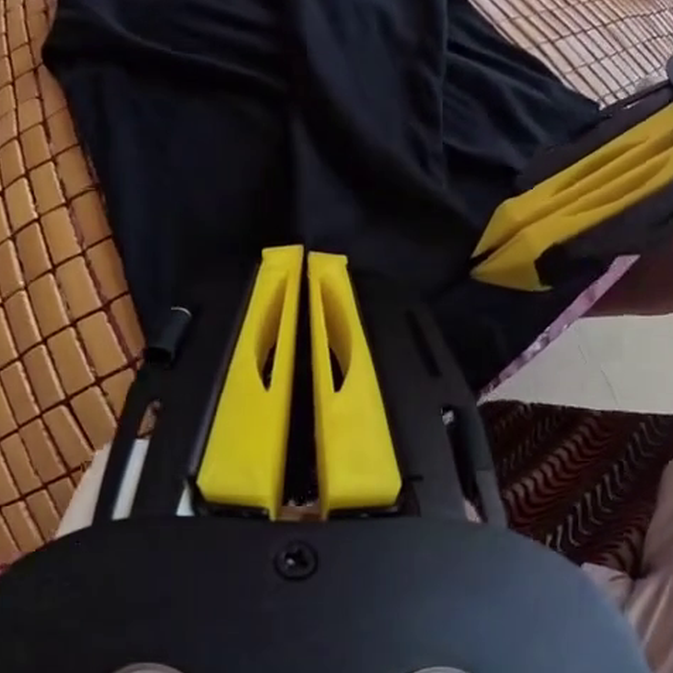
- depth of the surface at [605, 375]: 74.4 centimeters
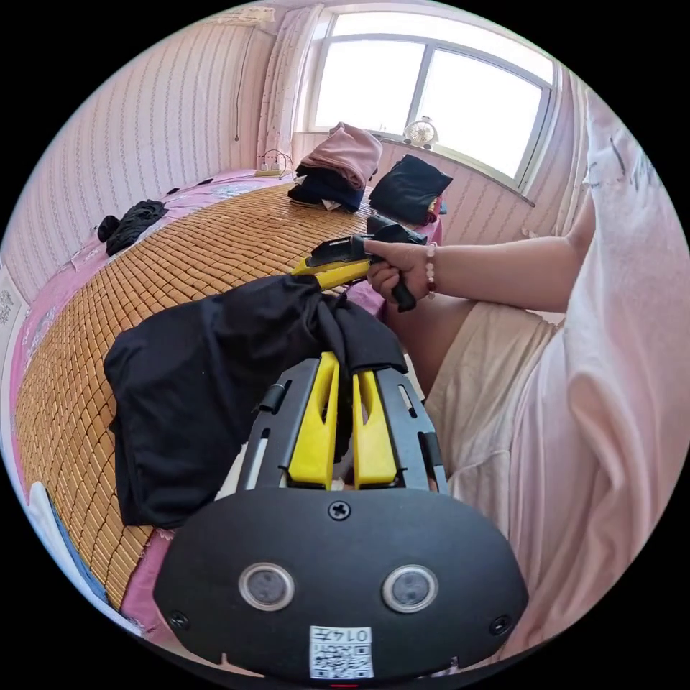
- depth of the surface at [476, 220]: 106.2 centimeters
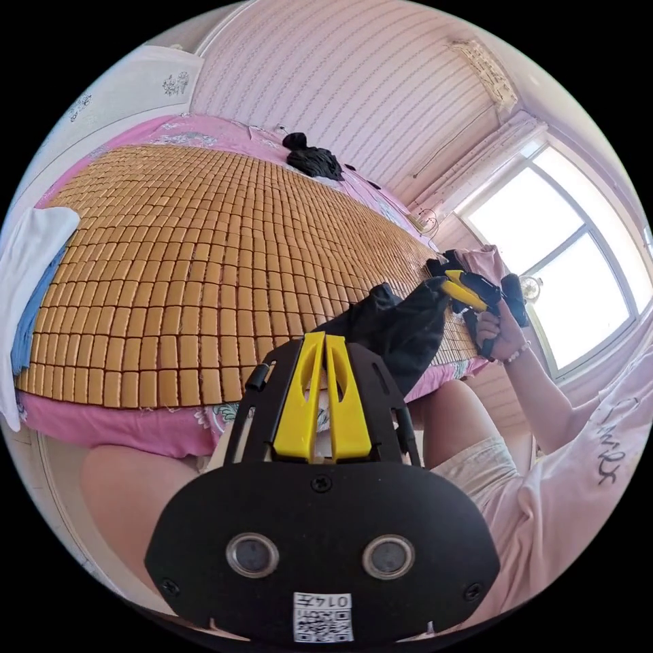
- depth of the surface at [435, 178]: 137.0 centimeters
